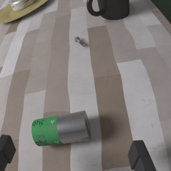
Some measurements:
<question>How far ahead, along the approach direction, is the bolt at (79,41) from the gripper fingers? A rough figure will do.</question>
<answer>17 centimetres</answer>
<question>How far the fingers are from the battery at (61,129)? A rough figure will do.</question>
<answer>3 centimetres</answer>
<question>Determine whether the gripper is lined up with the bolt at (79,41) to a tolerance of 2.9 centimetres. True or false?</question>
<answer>false</answer>
